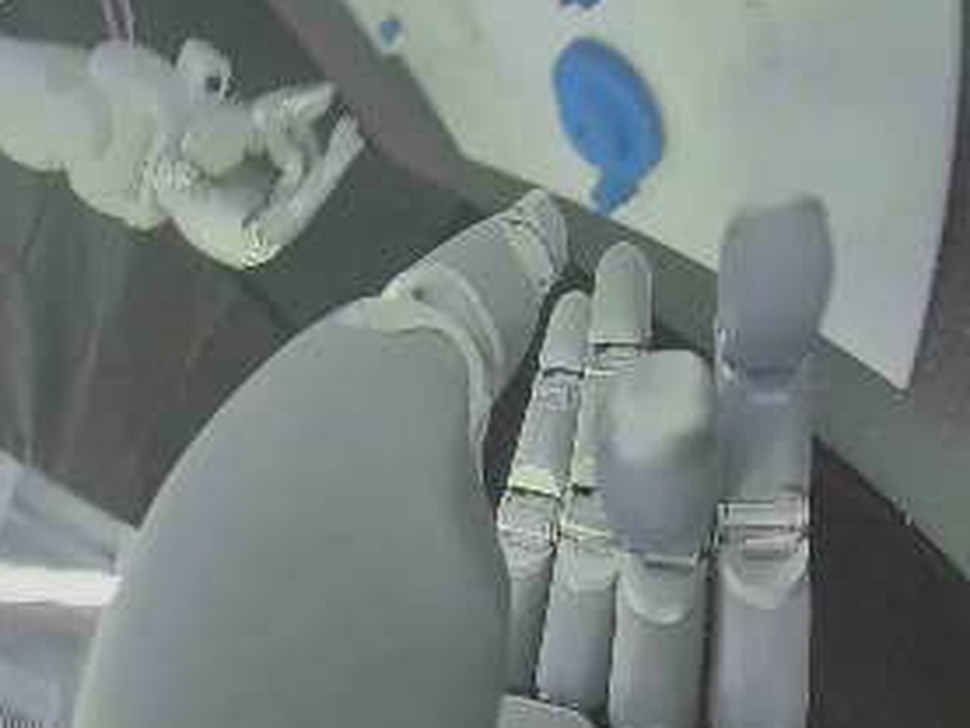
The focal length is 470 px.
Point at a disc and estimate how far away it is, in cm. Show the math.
Pixel: (607, 117)
Edge pixels: (577, 44), (638, 178)
Apparent span = sqrt((638 - 577)^2 + (178 - 44)^2) = 147 px
Real span: about 5.7 cm
Distance from the camera = focal length * real span / apparent span = 470 * 5.7 / 147 = 18.2 cm
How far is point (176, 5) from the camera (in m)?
0.790
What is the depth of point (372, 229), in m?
1.287
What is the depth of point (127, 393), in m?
1.120
